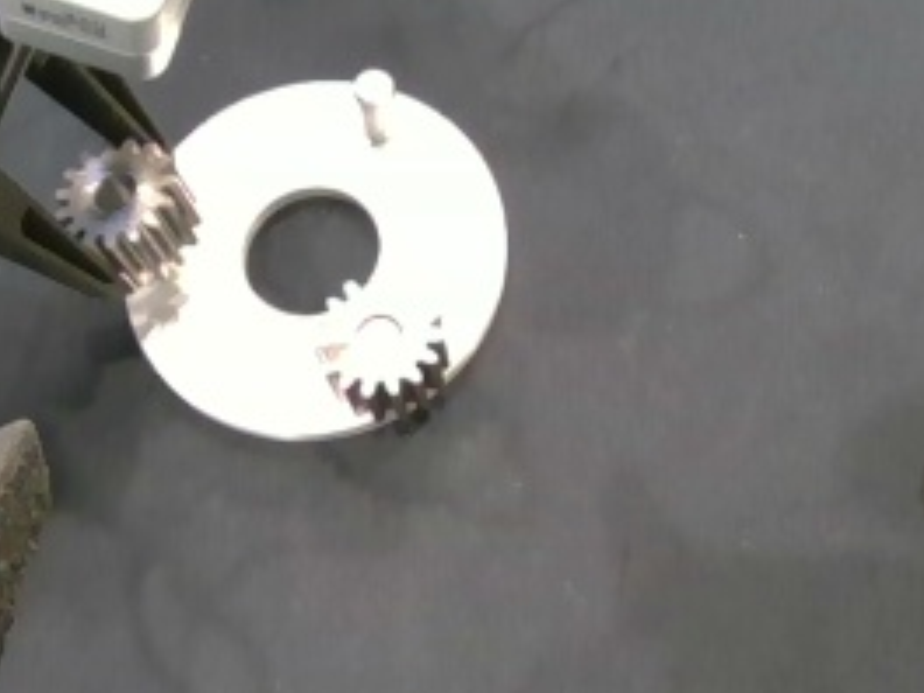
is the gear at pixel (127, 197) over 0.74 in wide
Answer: yes
